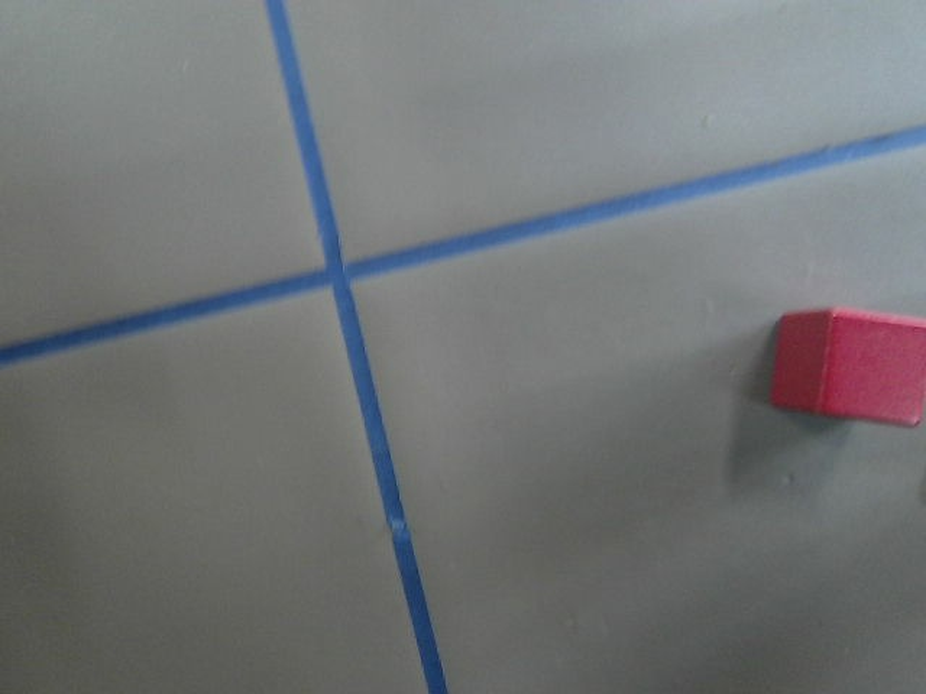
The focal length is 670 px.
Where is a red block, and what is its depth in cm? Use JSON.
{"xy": [847, 362], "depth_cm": 30.7}
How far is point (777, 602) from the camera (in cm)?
35.4
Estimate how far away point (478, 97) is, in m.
0.352
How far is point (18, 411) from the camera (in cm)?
34.7
